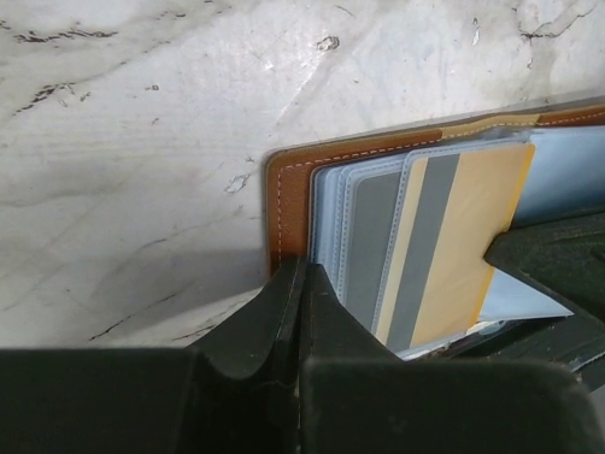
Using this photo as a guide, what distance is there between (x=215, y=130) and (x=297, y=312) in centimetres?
5.0

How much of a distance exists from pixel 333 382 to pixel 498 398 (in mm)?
11

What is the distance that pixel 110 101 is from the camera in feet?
0.340

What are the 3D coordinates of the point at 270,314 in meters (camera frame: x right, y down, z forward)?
(-0.007, 0.018, 0.098)

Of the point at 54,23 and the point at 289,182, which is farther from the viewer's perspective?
the point at 289,182

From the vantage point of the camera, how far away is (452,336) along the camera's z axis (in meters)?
0.202

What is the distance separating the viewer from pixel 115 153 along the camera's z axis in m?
0.110

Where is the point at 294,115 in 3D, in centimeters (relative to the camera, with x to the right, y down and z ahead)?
(-0.2, -3.0, 12.5)

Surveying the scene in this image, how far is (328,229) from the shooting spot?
0.462 ft

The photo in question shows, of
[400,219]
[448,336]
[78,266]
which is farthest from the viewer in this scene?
[448,336]

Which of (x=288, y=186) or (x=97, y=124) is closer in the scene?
(x=97, y=124)

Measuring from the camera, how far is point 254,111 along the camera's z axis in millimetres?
120

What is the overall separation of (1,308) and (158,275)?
0.038 metres

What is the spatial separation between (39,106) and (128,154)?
2.1cm

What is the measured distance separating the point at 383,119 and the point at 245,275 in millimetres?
64

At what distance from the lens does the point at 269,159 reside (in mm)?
129

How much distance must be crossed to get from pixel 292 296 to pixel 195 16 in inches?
2.60

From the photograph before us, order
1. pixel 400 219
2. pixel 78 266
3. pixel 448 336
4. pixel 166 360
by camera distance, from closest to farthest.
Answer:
1. pixel 166 360
2. pixel 78 266
3. pixel 400 219
4. pixel 448 336

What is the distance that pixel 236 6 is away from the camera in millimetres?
104

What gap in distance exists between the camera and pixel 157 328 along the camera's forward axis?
0.143 metres

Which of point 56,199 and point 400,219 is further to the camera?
point 400,219

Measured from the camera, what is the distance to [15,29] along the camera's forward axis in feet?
0.293

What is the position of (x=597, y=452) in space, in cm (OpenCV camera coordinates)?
(1.9, 1.4, 2.9)
